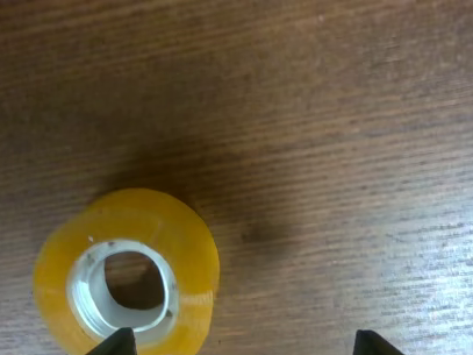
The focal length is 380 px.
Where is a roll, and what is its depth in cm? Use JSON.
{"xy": [138, 220], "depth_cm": 10.5}
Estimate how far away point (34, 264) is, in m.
0.128
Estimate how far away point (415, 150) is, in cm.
11.1
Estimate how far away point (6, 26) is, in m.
0.106
